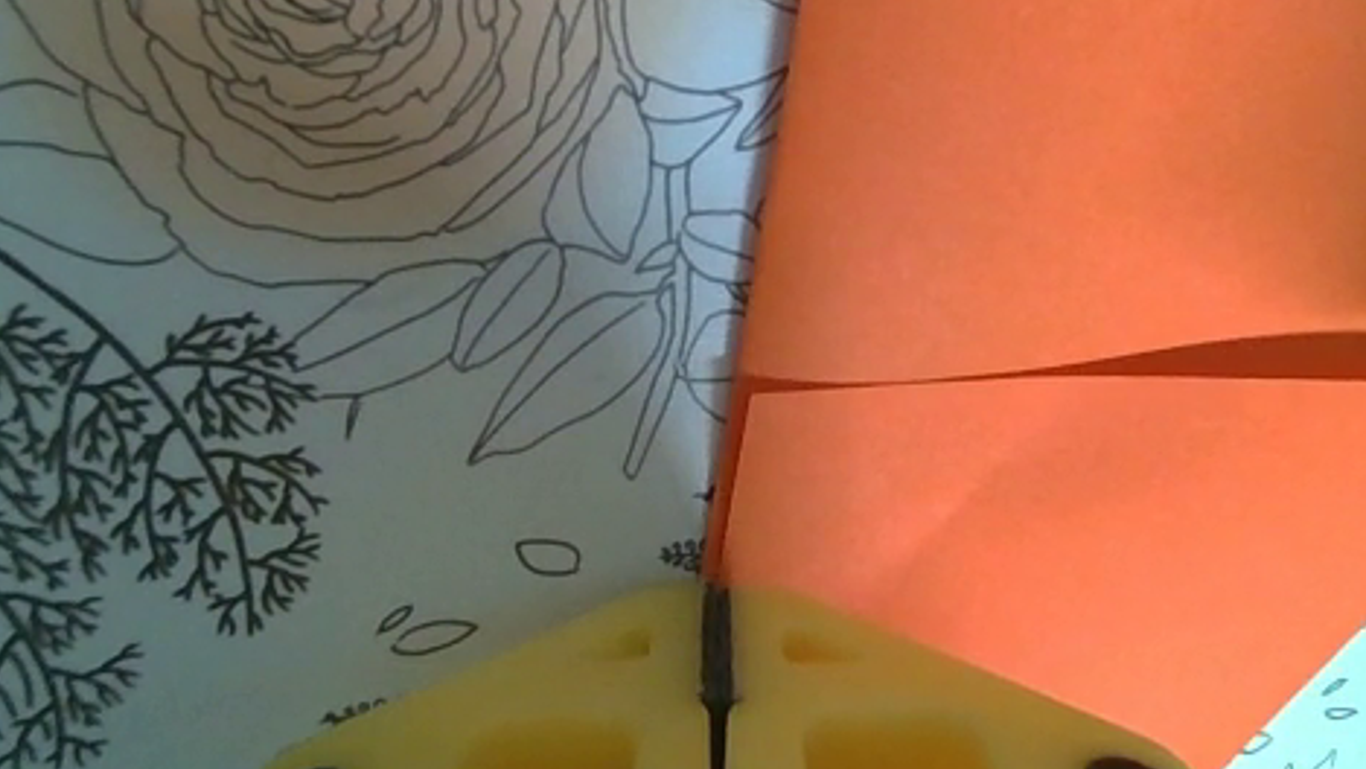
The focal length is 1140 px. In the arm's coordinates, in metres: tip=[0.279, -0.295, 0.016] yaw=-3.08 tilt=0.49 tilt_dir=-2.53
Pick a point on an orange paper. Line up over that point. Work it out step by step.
Orange paper: pixel (1186, 225)
Where the gripper would land: (715, 641)
Error right in the picture ≈ 0.045 m
Error up in the picture ≈ 0.031 m
Picture right, in the arm's axes = (cos(yaw), sin(yaw)) = (cos(-3.08), sin(-3.08)) = (-0.998, -0.062)
Picture up, in the arm's axes = (-sin(yaw), cos(yaw)) = (0.062, -0.998)
Move = error right × picture right + error up × picture up = 0.045 × (-0.998, -0.062) + 0.031 × (0.062, -0.998) = (-0.043, -0.034) m
New position = tip + move = (0.279, -0.295) + (-0.043, -0.034) = (0.236, -0.329) m
Length of the move = √((-0.043)² + (-0.034)²) = 0.055 m
Lined up to begin with (within 0.02 m)? 0.055 ≥ 0.02, so no
